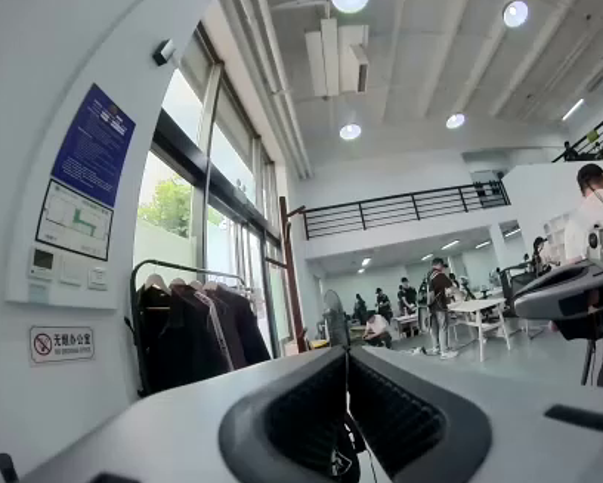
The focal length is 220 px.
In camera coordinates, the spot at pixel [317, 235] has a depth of 213.9 inches.
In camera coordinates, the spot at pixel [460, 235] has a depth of 194.2 inches.
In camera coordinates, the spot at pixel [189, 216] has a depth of 76.8 inches.
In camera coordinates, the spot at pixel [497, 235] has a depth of 178.4 inches.
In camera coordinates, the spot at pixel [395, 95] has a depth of 179.1 inches.
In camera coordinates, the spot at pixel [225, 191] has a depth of 96.1 inches.
